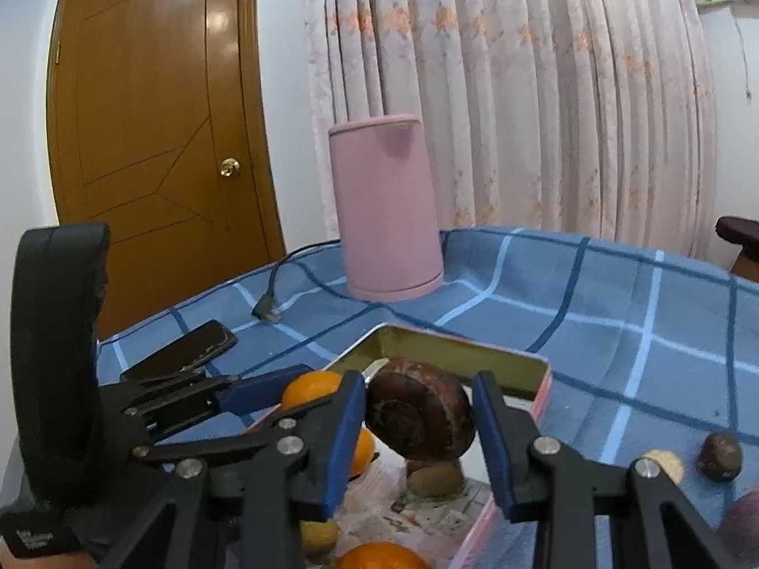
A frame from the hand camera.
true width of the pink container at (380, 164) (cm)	12.3
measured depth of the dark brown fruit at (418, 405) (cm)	11.0
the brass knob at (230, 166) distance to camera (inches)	36.0
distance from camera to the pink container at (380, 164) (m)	0.371
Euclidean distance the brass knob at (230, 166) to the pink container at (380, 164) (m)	0.805
